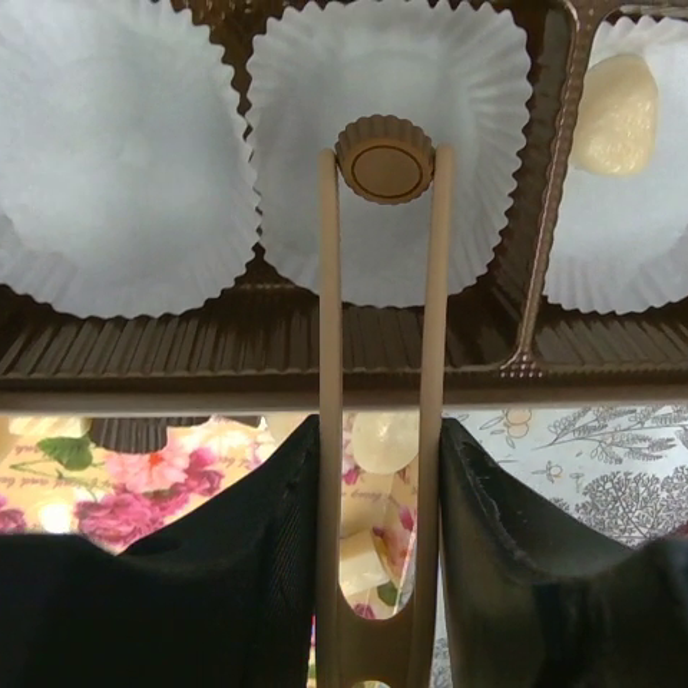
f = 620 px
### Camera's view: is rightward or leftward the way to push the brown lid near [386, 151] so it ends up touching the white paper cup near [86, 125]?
Leftward

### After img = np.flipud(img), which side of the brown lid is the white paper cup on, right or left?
Left

